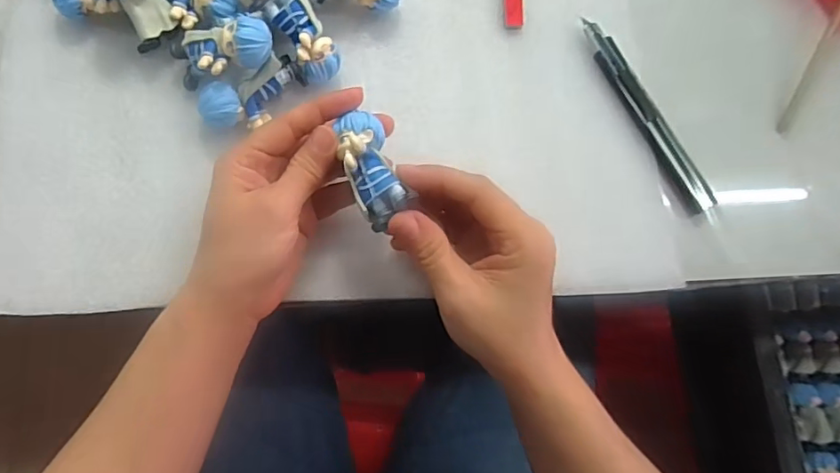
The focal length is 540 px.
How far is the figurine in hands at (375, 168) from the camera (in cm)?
26.7
